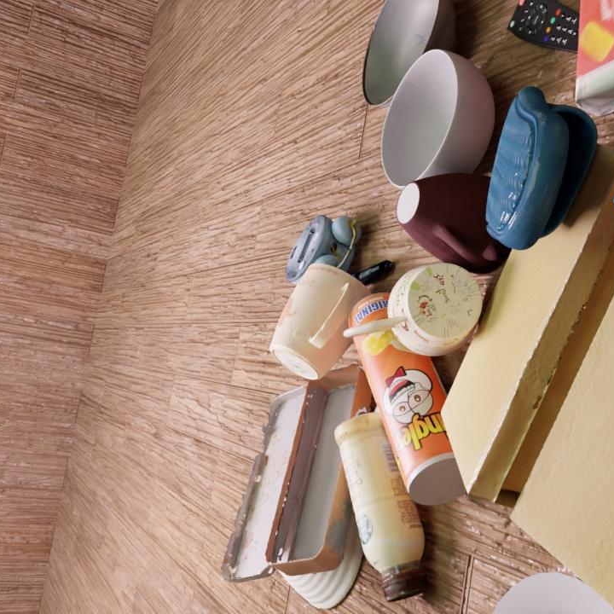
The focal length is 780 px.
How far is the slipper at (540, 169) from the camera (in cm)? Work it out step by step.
Opposite edges: (563, 105), (509, 249)
True size parallel to the image plane ≈ 10.0 cm
Size in the image = sqrt((563 - 509)^2 + (249 - 105)^2) = 154 px
Depth = focal length * true size / size in the image = 780 * 10.0 / 154 = 50.6 cm
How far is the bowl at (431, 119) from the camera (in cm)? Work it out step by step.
Opposite edges: (436, 49), (436, 175)
True size parallel to the image plane ≈ 12.0 cm
Size in the image = 175 - 49 = 126 px
Depth = focal length * true size / size in the image = 780 * 12.0 / 126 = 74.3 cm
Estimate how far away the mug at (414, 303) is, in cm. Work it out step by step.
Opposite edges: (346, 328), (475, 328)
True size parallel to the image plane ≈ 10.6 cm
Size in the image = 475 - 346 = 129 px
Depth = focal length * true size / size in the image = 780 * 10.6 / 129 = 64.1 cm
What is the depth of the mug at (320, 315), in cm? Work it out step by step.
Opposite edges: (344, 271), (293, 373)
True size parallel to the image plane ≈ 12.0 cm
Size in the image = sqrt((344 - 293)^2 + (373 - 271)^2) = 114 px
Depth = focal length * true size / size in the image = 780 * 12.0 / 114 = 82.1 cm
